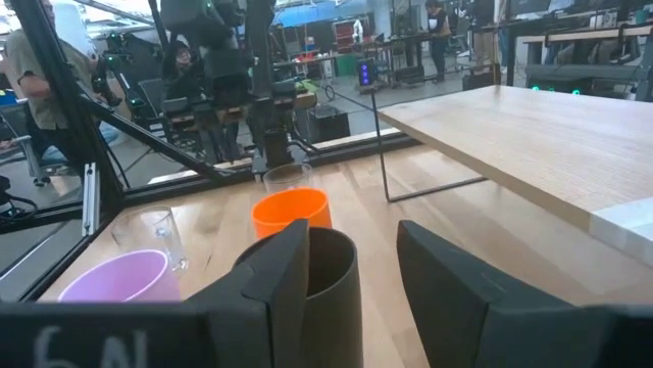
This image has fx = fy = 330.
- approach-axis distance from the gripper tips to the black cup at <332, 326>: 42 mm
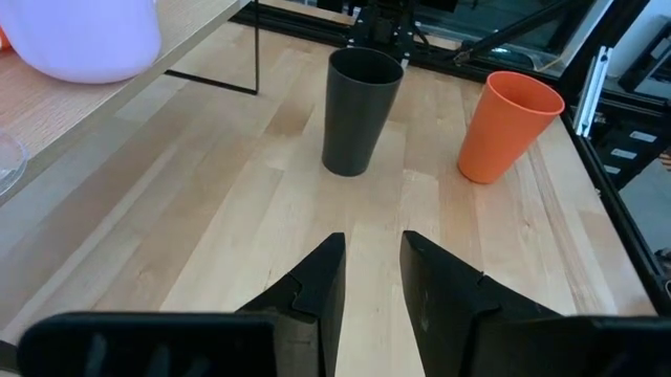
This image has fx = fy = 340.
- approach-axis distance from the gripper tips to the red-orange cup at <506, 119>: 274 mm
